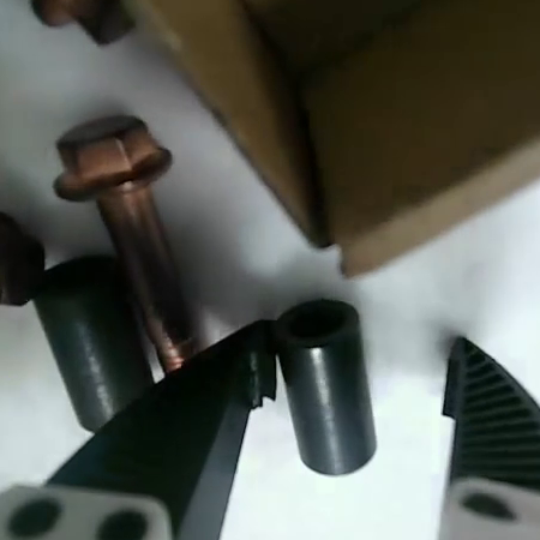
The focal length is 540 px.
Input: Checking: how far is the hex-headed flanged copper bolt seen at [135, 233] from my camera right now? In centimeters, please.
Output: 11.0
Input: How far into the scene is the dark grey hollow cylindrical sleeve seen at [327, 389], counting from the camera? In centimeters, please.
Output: 12.4
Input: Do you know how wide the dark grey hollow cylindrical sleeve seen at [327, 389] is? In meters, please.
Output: 0.020
